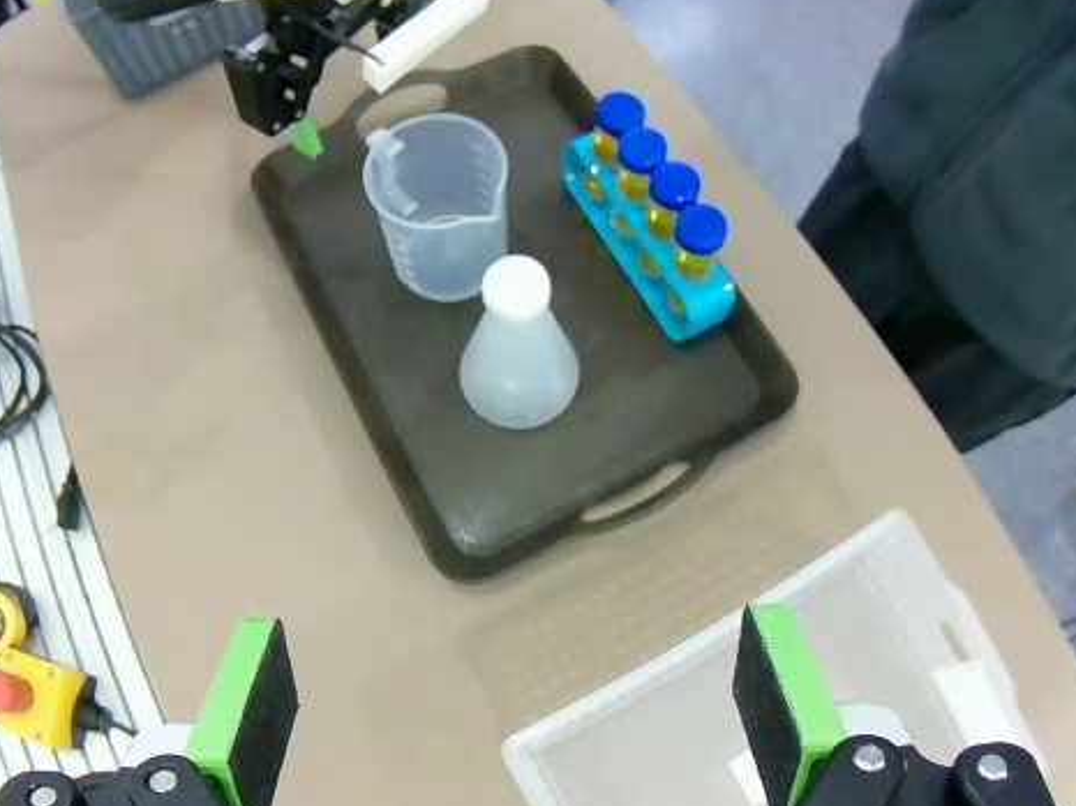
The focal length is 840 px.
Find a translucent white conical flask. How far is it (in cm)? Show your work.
Location: (518, 366)
Edges: (469, 342), (569, 342)
Span in the image = 569 − 469 = 100 px
Actual span ≈ 6.3 cm
Depth = focal length × actual span / span in the image = 840 × 6.3 / 100 = 52.9 cm
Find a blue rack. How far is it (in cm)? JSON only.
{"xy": [689, 308], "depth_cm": 56.3}
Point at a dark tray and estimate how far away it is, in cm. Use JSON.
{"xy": [488, 493], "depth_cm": 57.4}
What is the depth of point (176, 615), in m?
0.55
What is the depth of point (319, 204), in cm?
66.9
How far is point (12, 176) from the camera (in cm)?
70.9
